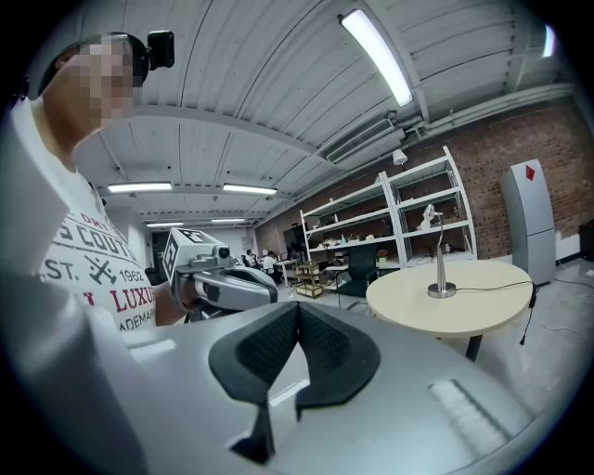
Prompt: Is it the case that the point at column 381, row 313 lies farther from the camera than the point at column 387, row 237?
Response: no

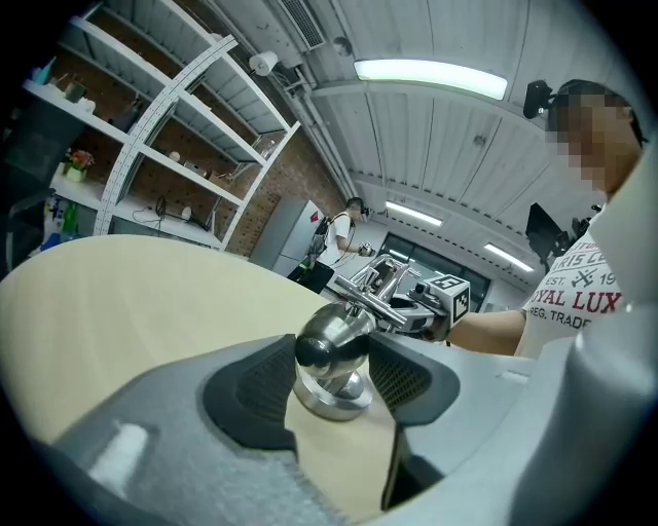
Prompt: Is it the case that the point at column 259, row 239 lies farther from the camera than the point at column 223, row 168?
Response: yes

